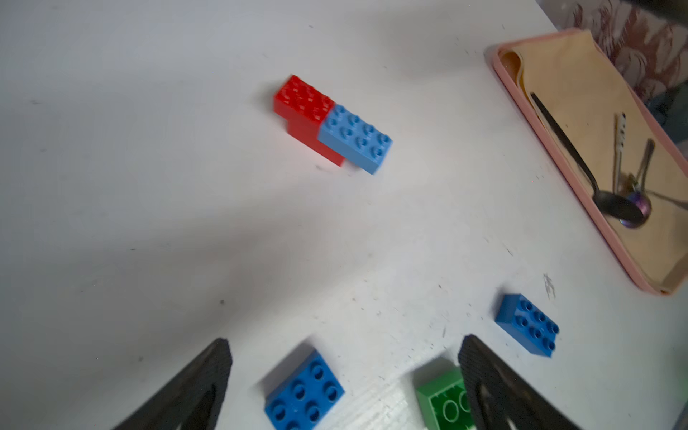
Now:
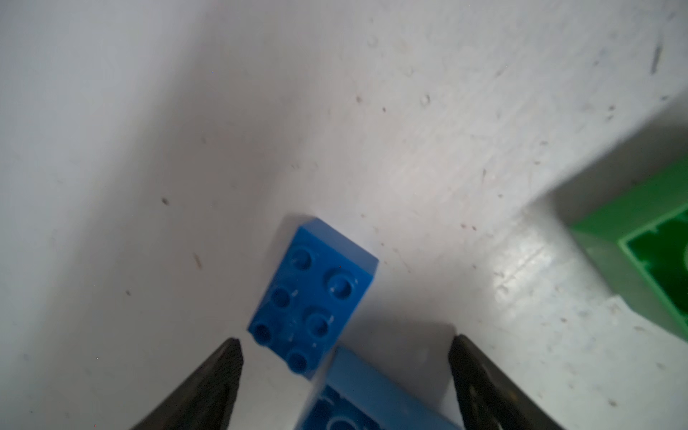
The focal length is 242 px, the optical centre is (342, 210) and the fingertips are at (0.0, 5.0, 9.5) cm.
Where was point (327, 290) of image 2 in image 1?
[325, 393]
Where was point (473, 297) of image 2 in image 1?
[375, 417]
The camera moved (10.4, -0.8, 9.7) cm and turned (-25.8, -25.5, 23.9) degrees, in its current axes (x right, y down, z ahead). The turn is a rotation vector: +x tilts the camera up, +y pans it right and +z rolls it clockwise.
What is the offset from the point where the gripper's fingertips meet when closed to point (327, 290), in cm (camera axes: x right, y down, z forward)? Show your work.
Same point in image 1: (325, 393)
Lens distortion: small
With the camera's turn undone = (325, 393) rotated by (25.8, 25.5, -23.9) degrees = (479, 242)
Parallax in x = 479 - 327 = 152 px
Pixels from centre = 479 - 342 = 137 px
Depth = (focal length * move right - pixels from centre * move ahead) / parallax = (242 * 10.4 - 137 * 9.7) / 152 = (2516.8 - 1328.9) / 152 = 1187.9 / 152 = 7.8 cm
Right of the camera: about -0.5 cm
Down from the camera: about 2.4 cm
Offset = (right, down, depth) - fingertips = (-0.5, 2.4, 7.8) - (0.0, 5.0, 9.5) = (-0.5, -2.6, -1.7) cm
Between the fingers? no
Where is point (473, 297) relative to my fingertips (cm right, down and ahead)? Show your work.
Same point in image 1: (375, 417)
Lens distortion: small
With the camera's turn undone = (375, 417) rotated by (25.8, 25.5, -23.9) degrees = (540, 250)
Parallax in x = 540 - 473 = 67 px
Pixels from centre = 540 - 342 = 198 px
Depth = (focal length * move right - pixels from centre * move ahead) / parallax = (242 * 10.4 - 198 * 9.7) / 67 = (2516.8 - 1920.6) / 67 = 596.2 / 67 = 8.9 cm
Right of the camera: about 4.9 cm
Down from the camera: about 3.0 cm
Offset = (right, down, depth) - fingertips = (4.9, 3.0, 8.9) - (0.0, 5.0, 9.5) = (4.9, -2.0, -0.6) cm
Between the fingers? no
